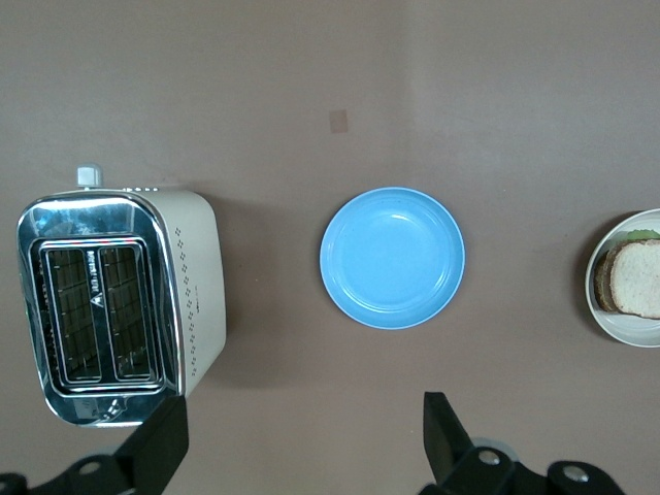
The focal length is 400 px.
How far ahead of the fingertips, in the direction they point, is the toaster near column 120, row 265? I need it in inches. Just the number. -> 9.7
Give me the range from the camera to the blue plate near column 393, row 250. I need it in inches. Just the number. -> 22.0
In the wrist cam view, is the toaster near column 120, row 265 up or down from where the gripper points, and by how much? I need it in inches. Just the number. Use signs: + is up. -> 1.1
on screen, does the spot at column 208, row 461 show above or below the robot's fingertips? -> below
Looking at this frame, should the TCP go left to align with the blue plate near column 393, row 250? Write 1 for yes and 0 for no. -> 0
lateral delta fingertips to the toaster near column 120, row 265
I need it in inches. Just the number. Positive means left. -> 8.2
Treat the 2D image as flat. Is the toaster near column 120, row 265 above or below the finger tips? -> above
